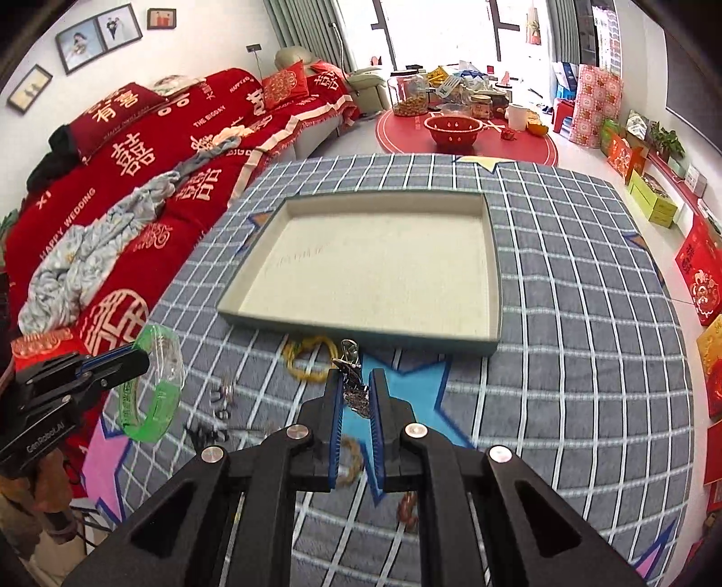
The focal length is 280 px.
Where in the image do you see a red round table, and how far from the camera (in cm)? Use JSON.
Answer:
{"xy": [511, 151], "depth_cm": 64.4}

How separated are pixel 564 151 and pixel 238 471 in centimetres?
246.4

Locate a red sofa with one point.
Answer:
[136,149]

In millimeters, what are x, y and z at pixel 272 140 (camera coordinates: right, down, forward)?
(-414, -858, 1189)

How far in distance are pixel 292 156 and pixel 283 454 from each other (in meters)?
1.595

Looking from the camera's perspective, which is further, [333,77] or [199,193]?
[333,77]

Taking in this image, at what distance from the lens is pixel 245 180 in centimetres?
106.1

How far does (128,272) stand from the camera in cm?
71.7

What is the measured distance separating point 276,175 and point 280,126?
42.24 inches

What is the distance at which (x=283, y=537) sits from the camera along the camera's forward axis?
0.042 metres

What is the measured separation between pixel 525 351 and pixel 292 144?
1.552 metres

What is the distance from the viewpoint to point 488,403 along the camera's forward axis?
199 mm

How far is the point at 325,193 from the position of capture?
0.372m

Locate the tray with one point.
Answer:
(361, 328)

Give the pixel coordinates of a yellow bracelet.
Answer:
[312, 357]

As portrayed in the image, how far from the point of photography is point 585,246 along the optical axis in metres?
0.260

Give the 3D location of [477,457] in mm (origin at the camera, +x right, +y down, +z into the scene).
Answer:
(37, 45, 69)

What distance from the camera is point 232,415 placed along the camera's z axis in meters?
0.244

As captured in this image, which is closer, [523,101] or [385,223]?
[385,223]

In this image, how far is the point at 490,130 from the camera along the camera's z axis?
75.4 centimetres
